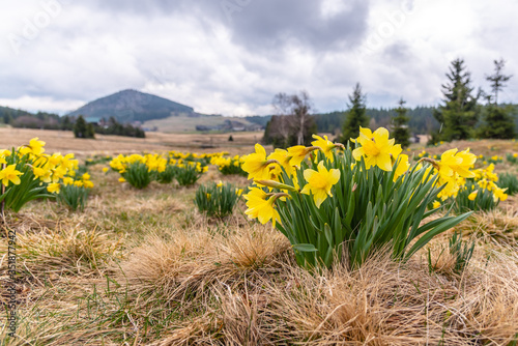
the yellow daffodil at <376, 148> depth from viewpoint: 0.491m
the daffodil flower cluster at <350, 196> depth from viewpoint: 0.512m
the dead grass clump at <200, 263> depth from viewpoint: 0.638m
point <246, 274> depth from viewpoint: 0.598m
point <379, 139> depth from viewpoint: 0.490m
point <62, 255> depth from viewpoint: 0.733m
